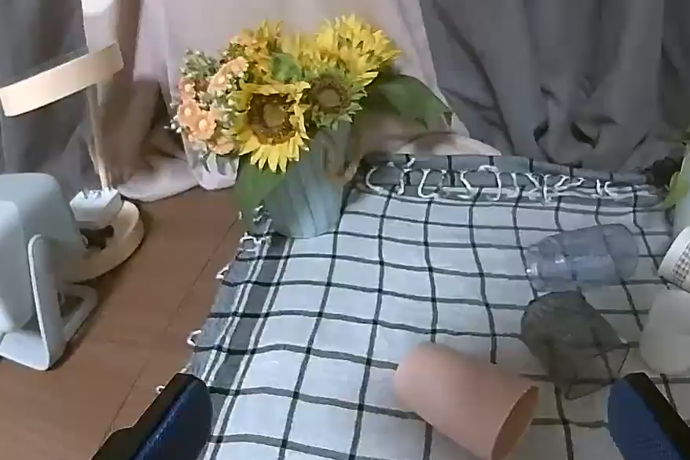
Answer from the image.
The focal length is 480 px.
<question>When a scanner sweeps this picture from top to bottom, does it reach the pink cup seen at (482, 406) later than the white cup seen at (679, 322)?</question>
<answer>yes</answer>
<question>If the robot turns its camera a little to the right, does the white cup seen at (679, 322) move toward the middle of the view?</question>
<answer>yes</answer>
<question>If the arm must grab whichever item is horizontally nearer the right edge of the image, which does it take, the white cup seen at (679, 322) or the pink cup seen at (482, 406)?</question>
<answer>the white cup</answer>
